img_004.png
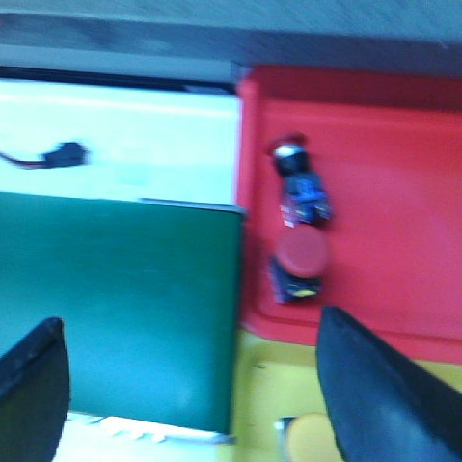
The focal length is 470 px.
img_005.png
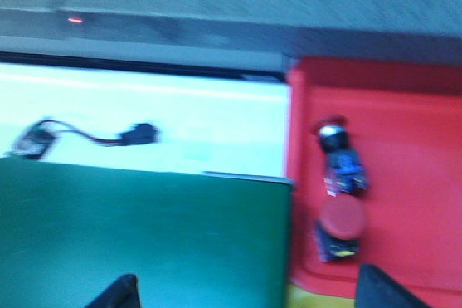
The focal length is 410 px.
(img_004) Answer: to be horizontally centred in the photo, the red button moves left.
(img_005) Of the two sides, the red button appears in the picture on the right.
